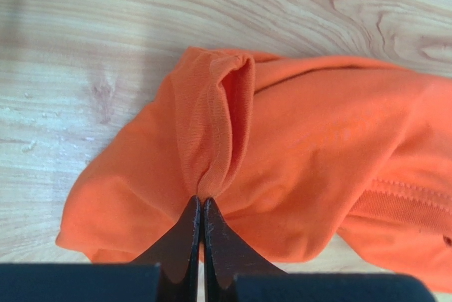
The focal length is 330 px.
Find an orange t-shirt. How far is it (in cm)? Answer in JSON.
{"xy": [315, 153], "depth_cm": 20.2}
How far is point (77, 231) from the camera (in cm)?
18.0
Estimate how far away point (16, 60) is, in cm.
19.3
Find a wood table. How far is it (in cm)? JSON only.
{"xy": [30, 93], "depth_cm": 19.8}
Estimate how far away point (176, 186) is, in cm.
16.8
